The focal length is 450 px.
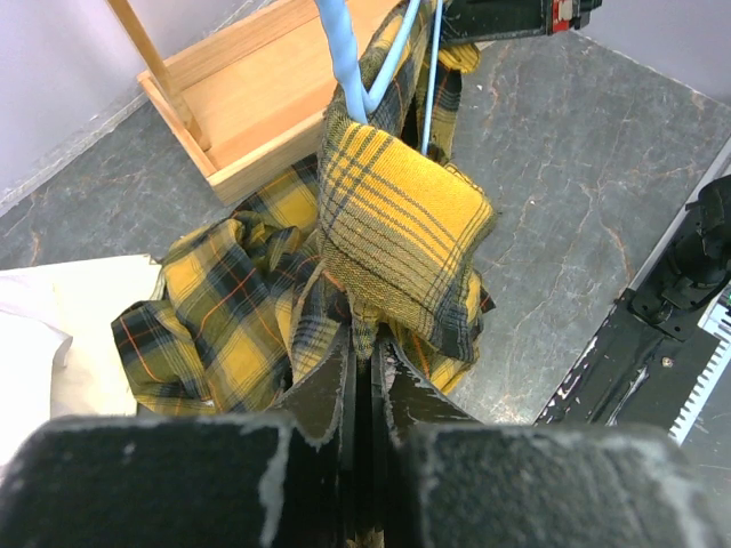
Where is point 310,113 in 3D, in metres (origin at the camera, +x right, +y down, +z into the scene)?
(-0.091, -0.232, 0.647)

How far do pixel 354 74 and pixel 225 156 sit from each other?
22.84 inches

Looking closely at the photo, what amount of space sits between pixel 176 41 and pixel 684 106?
2.477 feet

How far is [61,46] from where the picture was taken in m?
0.548

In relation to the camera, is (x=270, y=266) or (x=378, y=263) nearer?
(x=378, y=263)

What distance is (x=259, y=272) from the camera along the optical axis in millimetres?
507

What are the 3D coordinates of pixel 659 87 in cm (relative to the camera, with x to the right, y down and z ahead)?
(42.1, -27.3, 64.6)

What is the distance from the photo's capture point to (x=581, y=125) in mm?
626

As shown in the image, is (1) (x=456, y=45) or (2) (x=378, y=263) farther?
(1) (x=456, y=45)

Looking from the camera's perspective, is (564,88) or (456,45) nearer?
(456,45)

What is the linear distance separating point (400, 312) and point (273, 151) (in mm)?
507

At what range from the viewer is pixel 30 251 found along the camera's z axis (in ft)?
1.918

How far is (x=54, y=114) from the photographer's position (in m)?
0.593

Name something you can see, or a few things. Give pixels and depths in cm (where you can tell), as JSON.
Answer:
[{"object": "shirt", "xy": [400, 217], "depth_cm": 10.4}, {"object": "hanger", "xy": [342, 56]}]

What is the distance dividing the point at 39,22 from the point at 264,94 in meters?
0.272

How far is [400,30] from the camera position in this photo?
0.134 m

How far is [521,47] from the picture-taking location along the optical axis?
686mm

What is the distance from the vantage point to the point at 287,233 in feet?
1.724
